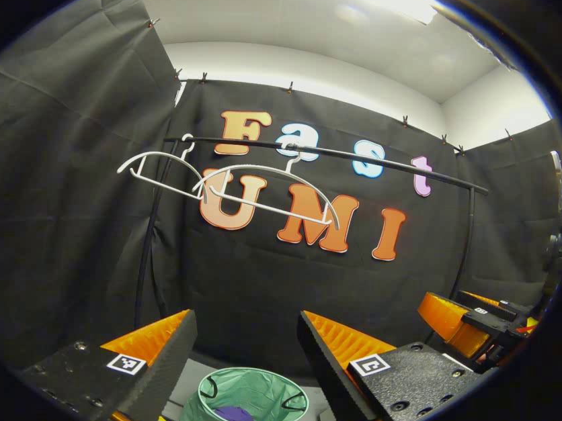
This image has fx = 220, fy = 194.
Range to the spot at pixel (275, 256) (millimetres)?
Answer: 998 millimetres
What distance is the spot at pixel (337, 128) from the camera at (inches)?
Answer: 42.5 inches
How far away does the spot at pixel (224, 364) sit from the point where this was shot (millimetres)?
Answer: 938 millimetres
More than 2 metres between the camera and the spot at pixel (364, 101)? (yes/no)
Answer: no
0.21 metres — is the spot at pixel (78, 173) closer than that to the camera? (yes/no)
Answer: no
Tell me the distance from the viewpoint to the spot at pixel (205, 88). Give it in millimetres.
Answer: 1068 millimetres
